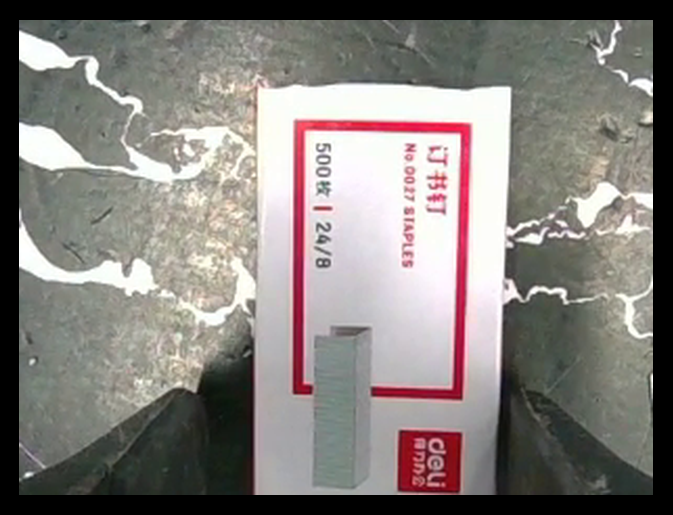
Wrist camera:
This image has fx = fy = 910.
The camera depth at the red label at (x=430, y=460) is 14.2 cm.
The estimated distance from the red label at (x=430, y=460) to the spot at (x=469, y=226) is 3.7 cm.
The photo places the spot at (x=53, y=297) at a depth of 15.8 cm.
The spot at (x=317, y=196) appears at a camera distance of 13.9 cm.
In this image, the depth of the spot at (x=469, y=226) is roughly 13.7 cm.
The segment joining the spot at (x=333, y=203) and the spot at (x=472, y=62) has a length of 3.3 cm.
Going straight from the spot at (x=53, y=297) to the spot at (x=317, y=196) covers 5.1 cm.
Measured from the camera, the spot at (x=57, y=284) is 15.8 cm away.
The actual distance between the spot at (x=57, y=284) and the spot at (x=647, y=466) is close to 10.5 cm.
